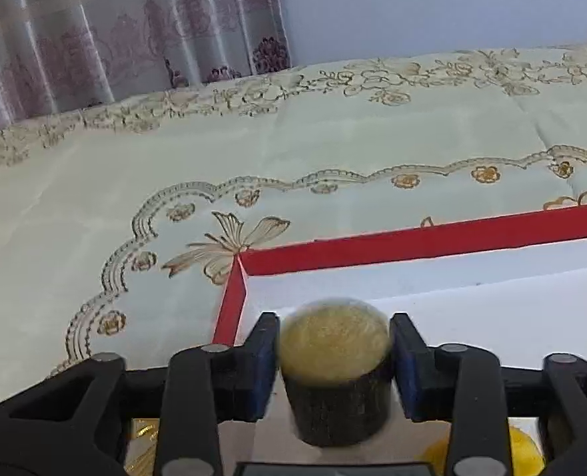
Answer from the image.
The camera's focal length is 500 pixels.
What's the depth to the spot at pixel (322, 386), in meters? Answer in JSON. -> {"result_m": 0.116}
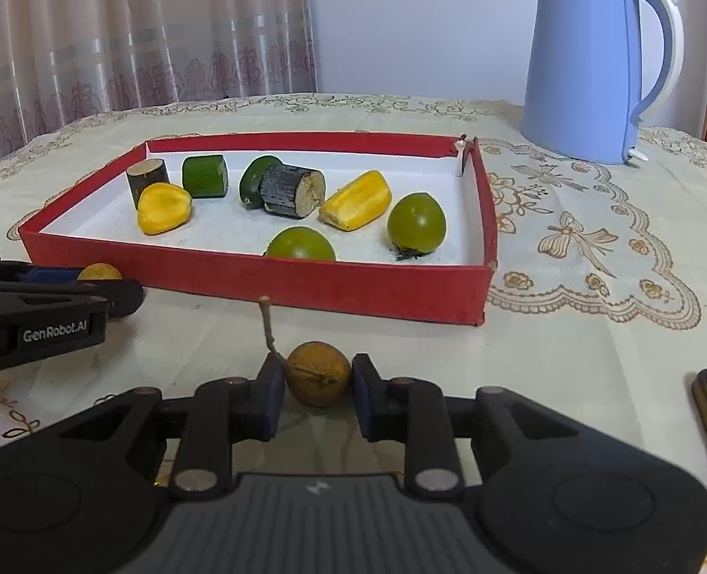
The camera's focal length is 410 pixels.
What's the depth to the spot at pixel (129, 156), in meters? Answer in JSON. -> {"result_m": 0.348}
